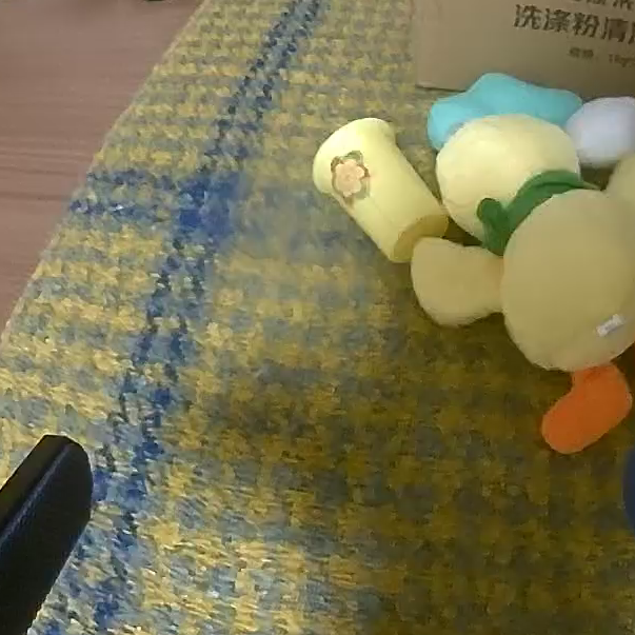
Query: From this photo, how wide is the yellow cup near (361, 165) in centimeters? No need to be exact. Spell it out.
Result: Three centimetres
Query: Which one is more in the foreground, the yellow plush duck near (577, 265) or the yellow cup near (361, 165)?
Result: The yellow plush duck
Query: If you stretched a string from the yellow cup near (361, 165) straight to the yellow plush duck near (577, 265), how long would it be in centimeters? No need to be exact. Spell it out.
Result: Ten centimetres
